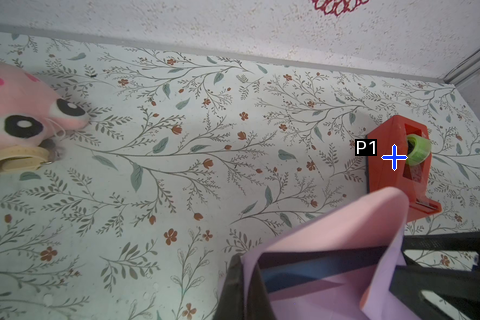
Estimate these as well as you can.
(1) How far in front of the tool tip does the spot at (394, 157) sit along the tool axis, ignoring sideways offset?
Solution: 187 mm
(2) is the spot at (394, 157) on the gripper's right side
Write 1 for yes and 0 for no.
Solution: 1
